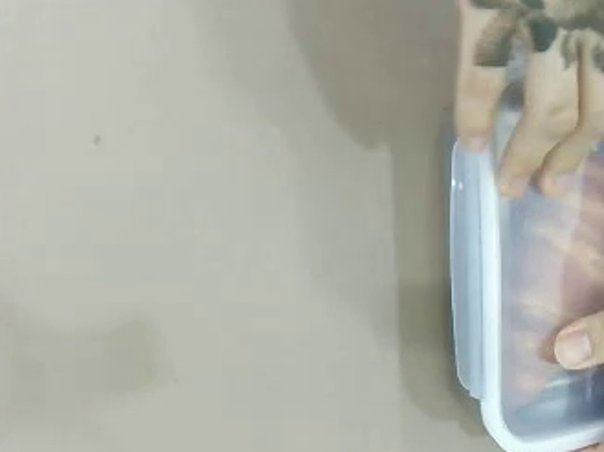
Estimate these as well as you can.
Prompt: How far back from the lens is point (21, 166) (mm)?
Response: 293 millimetres

Prompt: Depth of the lid at (592, 230) from the viewer (mm)?
Response: 351 millimetres

Prompt: Roughly how far is point (70, 127) from the lid at (592, 230) in the actual scene (mm)?
Response: 279 millimetres

Prompt: Tell me the distance between point (346, 144) and point (21, 166). Give it in mm.
Response: 159 millimetres

